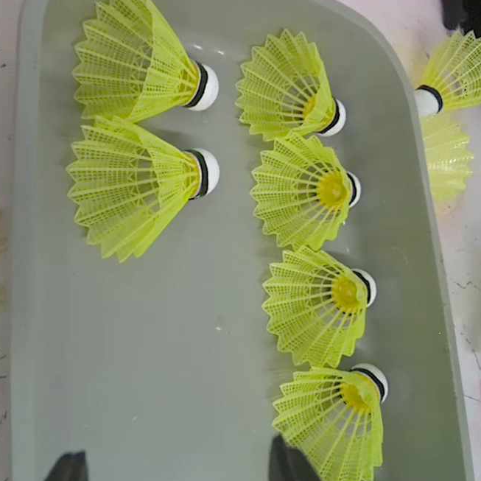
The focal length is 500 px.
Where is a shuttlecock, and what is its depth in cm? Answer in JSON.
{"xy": [139, 75], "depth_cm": 23.4}
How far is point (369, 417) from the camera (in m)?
0.290
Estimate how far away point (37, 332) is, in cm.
23.2
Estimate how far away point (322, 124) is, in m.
0.322
